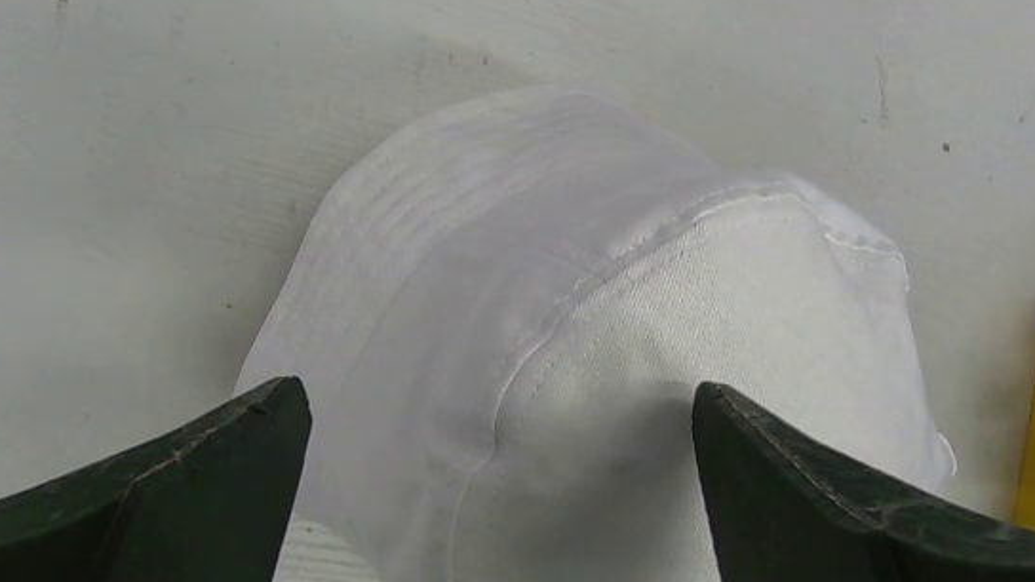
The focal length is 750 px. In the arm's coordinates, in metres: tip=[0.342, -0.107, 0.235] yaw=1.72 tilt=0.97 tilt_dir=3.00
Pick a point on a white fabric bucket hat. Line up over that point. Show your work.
White fabric bucket hat: pixel (596, 404)
Spot straight below the gripper: (493, 398)
Error right in the image ≈ 0.018 m
Error up in the image ≈ -0.002 m
Image right, in the arm's axes = (cos(yaw), sin(yaw)) = (cos(1.72), sin(1.72)) = (-0.149, 0.989)
Image up, in the arm's axes = (-sin(yaw), cos(yaw)) = (-0.989, -0.149)
Move = error right * image right + error up * image up = 0.018 * (-0.149, 0.989) + (-0.002) * (-0.989, -0.149) = (-0.001, 0.018) m
New position = tip + move = (0.342, -0.107) + (-0.001, 0.018) = (0.341, -0.089) m
Length of the move = sqrt((-0.001)^2 + 0.018^2) = 0.018 m
Lined up before moving (within 0.02 m)? 0.018 < 0.02, so yes
